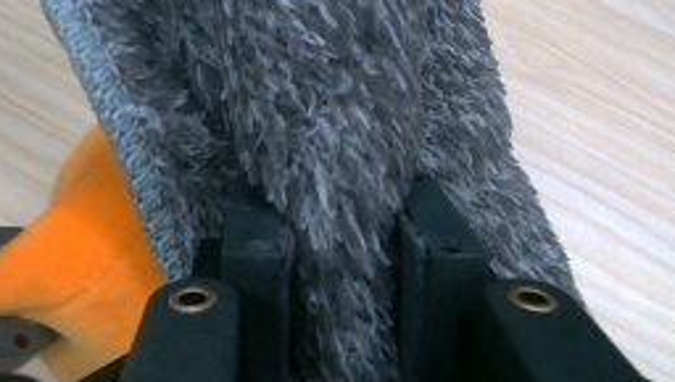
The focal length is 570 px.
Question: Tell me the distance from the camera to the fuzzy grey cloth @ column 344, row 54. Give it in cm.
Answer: Around 8.1 cm.

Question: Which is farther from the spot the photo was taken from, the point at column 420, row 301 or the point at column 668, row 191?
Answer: The point at column 668, row 191 is further.

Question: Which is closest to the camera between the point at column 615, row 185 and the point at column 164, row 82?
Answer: Closer: the point at column 164, row 82

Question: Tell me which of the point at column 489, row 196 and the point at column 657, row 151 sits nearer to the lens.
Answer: The point at column 489, row 196 is nearer.

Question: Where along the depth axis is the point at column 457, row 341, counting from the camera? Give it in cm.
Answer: Approximately 7.8 cm.

